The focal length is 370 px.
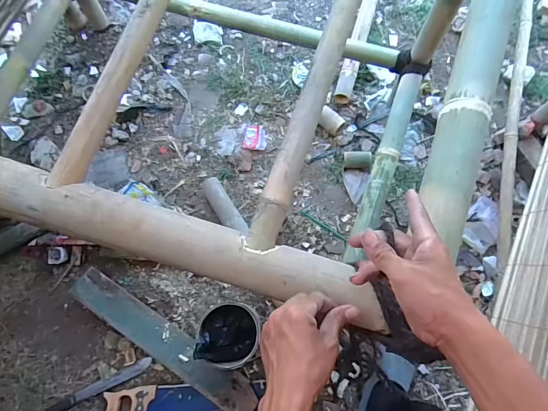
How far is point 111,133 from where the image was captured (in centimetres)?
147.5

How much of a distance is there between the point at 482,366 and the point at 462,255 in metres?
1.130

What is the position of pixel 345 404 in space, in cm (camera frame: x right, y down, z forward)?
(22.7, 63.3, 117.4)

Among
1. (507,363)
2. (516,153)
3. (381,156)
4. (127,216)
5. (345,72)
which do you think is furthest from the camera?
(345,72)

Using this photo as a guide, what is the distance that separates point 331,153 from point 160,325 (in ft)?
2.837

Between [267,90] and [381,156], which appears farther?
[267,90]

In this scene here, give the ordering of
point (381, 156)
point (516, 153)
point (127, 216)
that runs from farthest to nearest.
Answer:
point (516, 153) → point (381, 156) → point (127, 216)

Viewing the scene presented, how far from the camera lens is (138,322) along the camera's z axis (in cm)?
120.1

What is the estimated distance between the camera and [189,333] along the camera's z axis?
4.046 ft

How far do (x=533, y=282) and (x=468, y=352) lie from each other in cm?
98.7

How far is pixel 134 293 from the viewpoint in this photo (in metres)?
1.296

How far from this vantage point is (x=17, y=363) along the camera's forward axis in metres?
1.234

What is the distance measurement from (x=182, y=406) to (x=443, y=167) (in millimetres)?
1129

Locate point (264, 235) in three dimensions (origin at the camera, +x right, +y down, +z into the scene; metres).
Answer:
(-0.012, 0.040, 0.494)

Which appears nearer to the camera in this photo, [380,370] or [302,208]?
[380,370]

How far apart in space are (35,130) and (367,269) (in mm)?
1600

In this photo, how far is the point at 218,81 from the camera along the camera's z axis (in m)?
1.498

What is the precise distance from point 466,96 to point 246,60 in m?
1.164

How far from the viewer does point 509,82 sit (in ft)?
4.591

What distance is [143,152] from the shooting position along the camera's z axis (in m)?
1.465

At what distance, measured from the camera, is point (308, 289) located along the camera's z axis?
46.4cm

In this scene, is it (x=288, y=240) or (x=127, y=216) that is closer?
(x=127, y=216)

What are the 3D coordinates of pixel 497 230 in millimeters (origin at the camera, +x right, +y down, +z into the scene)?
(783, 87, 1287)
